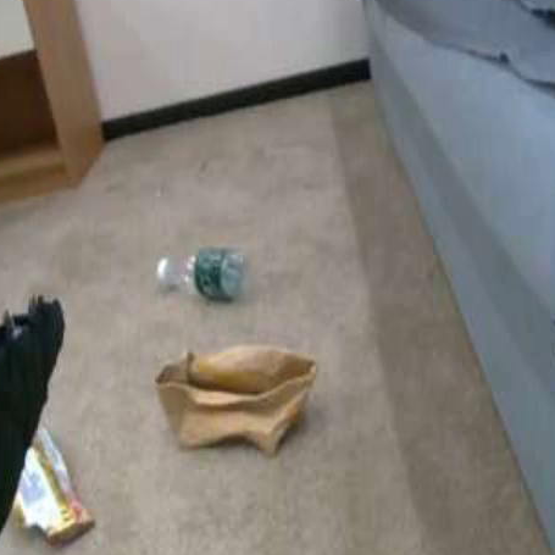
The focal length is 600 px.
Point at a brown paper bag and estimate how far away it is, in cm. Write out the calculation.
Location: (247, 392)
Endpoints: (158, 390), (303, 403)
Apparent span = √((303 - 158)² + (403 - 390)²) = 146 px
Actual span ≈ 16.9 cm
Distance from the camera = focal length · actual span / apparent span = 600 · 16.9 / 146 = 69.5 cm
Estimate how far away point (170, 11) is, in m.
1.73
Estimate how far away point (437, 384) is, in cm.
71.6
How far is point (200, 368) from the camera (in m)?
0.72
